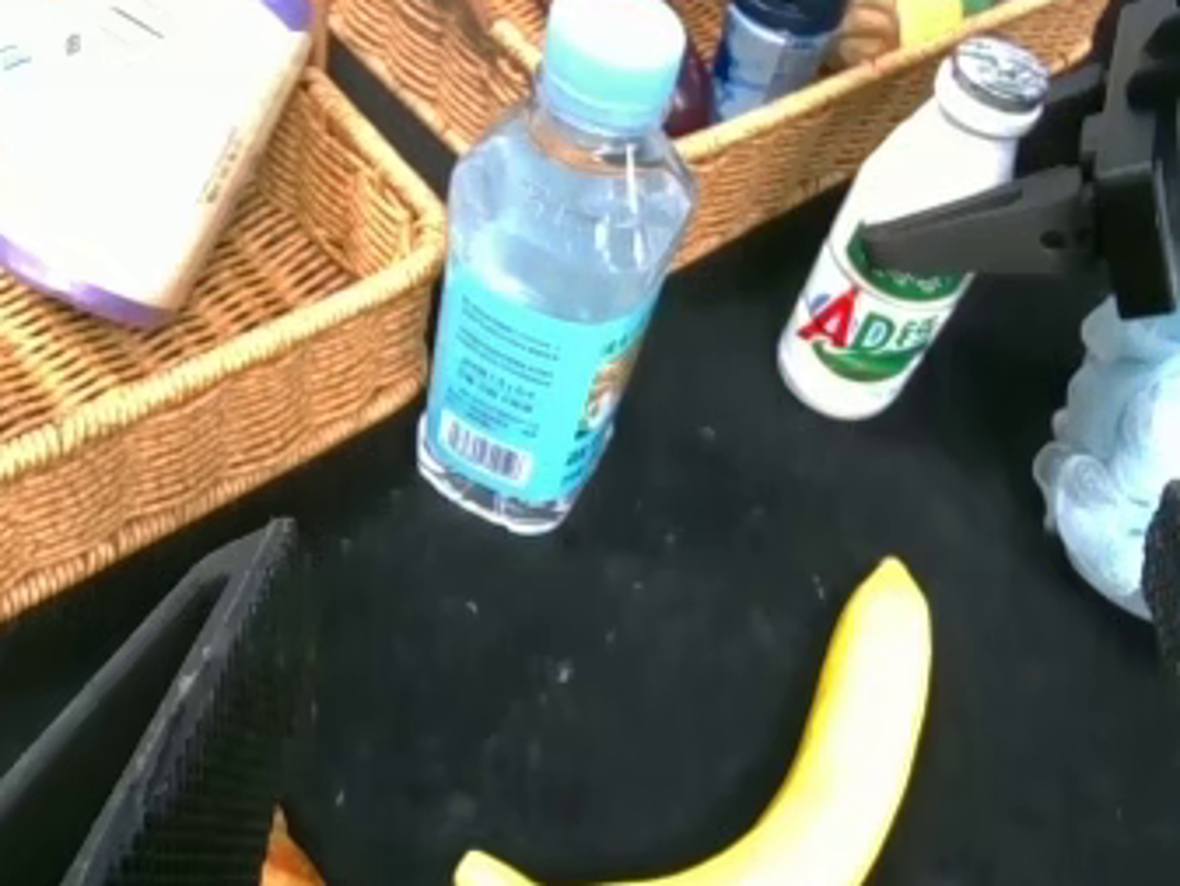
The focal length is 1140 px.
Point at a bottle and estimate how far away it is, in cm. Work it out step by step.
Location: (568, 187)
Opposite edges: (450, 212), (657, 288)
Apparent size = sqrt((657 - 450)^2 + (288 - 212)^2) = 221 px
True size: about 5.7 cm
Depth = focal length * true size / apparent size = 1140 * 5.7 / 221 = 29.4 cm
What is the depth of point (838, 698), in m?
0.348
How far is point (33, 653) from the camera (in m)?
0.323
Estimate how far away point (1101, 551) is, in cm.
39.6
